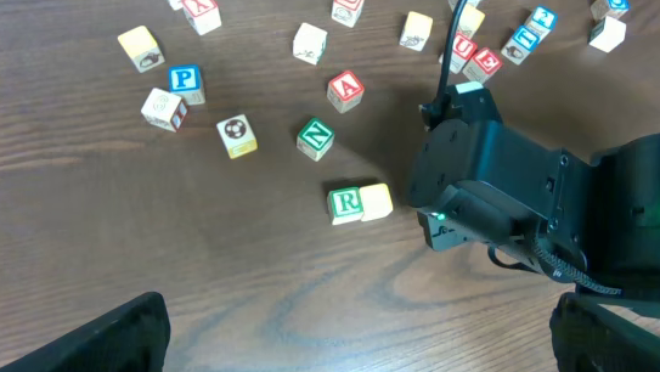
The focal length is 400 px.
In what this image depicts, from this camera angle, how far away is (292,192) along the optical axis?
1.387ft

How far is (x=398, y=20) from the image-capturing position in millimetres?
500

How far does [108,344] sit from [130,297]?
336mm

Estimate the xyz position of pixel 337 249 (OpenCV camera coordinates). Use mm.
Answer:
(8, 66, 412)

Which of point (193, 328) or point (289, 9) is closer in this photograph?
point (193, 328)

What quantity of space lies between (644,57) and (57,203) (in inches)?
29.79

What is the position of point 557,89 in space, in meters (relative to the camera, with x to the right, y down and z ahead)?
(0.302, -0.128, 0.501)

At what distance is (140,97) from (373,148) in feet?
0.846

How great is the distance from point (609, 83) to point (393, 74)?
311 millimetres

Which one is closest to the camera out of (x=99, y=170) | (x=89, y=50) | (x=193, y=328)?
(x=193, y=328)

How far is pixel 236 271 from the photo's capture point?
39.5cm

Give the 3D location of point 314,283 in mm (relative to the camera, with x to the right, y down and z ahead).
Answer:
(-15, 98, 400)

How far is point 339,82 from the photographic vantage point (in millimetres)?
430

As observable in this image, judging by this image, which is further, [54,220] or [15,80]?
[15,80]

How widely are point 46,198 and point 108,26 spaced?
0.201 metres

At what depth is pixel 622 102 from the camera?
0.507m

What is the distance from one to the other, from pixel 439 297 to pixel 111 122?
38.7 cm

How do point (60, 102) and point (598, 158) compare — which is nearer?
point (598, 158)

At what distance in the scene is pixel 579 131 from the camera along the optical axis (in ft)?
1.596

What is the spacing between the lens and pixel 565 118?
49.0 cm

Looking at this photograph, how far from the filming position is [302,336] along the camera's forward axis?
15.16 inches

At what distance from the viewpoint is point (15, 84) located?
0.421m

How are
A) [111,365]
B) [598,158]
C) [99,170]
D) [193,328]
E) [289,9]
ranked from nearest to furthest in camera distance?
[111,365], [598,158], [193,328], [99,170], [289,9]
